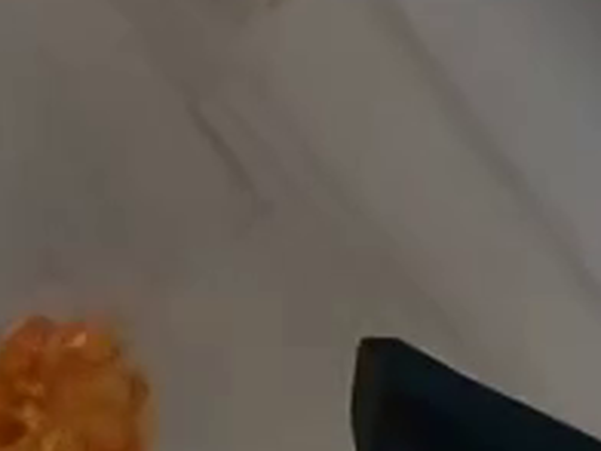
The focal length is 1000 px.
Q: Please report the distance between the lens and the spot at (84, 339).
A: 0.125 m
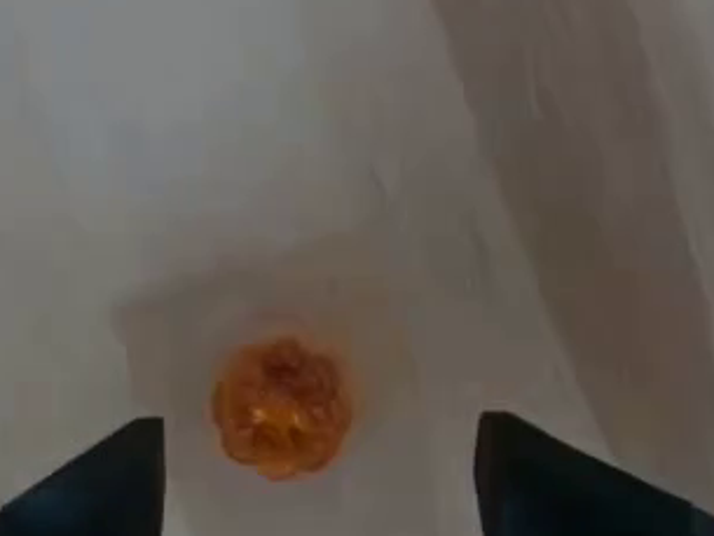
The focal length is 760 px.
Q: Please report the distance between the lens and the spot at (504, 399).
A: 0.130 m
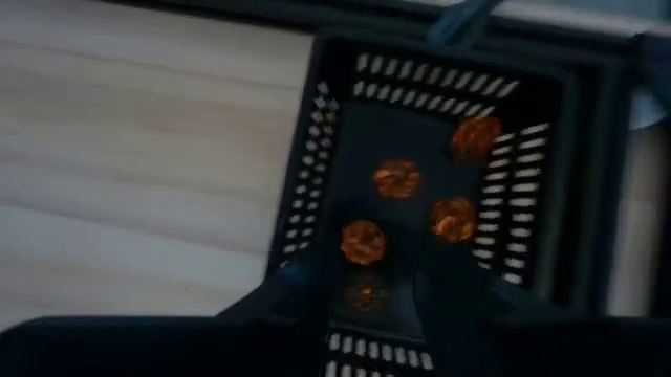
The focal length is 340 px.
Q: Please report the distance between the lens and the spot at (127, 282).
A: 0.197 m
